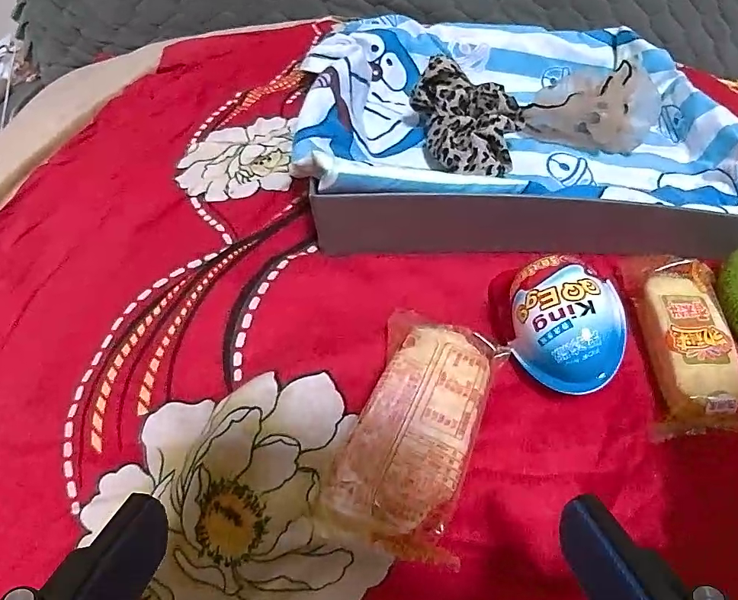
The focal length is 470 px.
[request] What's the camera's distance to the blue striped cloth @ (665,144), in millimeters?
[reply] 321
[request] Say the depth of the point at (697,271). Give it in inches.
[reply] 7.8
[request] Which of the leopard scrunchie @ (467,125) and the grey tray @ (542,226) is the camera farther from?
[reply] leopard scrunchie
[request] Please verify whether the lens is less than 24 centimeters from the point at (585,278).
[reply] yes
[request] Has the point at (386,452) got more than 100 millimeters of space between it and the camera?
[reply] yes
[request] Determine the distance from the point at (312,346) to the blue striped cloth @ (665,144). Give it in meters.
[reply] 0.332
